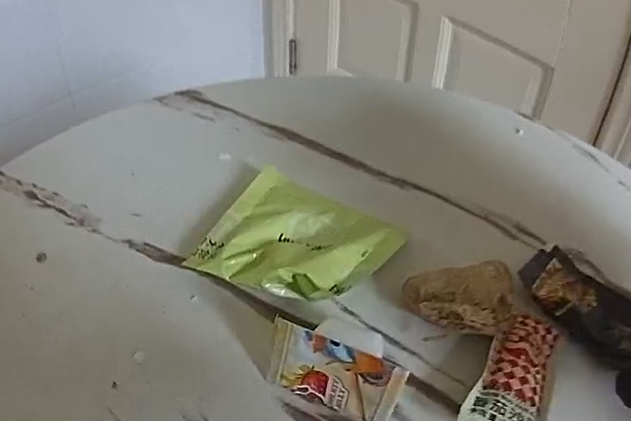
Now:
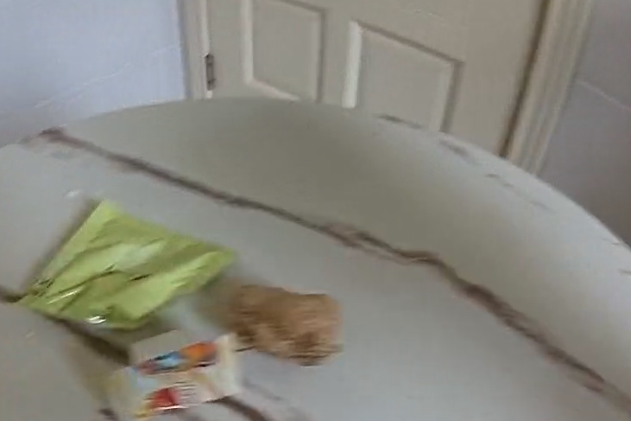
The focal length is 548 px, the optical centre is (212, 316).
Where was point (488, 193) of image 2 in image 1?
[620, 201]
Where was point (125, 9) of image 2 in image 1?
out of view
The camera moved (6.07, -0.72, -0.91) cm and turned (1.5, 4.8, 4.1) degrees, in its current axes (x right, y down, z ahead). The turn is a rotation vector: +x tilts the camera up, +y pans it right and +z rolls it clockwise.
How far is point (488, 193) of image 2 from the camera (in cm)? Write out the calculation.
In image 1: (620, 201)
Lens distortion: too large to triangulate
Depth by eye ~ 30.5 cm
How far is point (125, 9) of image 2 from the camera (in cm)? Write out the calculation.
In image 1: out of view, so can't triangulate
Depth by eye ~ 121.2 cm
